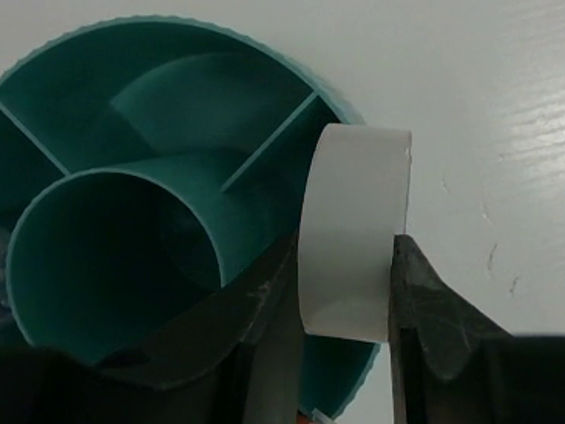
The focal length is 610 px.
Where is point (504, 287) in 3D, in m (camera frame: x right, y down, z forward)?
(0.100, 0.034, 0.264)

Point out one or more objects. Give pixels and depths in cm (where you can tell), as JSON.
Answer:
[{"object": "white tape ring", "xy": [354, 232]}, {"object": "round teal organiser", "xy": [104, 47], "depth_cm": 20.8}]

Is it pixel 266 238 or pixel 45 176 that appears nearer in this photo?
pixel 266 238

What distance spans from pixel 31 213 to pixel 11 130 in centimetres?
5.3

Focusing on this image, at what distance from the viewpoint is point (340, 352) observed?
0.679ft

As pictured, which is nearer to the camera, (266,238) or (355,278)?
(355,278)

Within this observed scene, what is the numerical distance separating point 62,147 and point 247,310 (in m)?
0.14

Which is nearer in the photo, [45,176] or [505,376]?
[505,376]

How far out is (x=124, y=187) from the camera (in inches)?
8.64

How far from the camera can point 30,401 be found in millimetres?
40

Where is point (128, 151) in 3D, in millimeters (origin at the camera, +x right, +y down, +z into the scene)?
(-60, -24, 250)

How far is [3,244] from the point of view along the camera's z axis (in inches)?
7.50

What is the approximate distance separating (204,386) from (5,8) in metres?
0.29

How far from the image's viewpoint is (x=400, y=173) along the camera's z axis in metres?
0.14

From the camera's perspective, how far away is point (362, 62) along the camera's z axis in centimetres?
26.5

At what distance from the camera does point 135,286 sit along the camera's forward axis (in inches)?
9.29

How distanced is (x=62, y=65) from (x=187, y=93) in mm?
57

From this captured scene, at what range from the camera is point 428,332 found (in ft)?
0.27
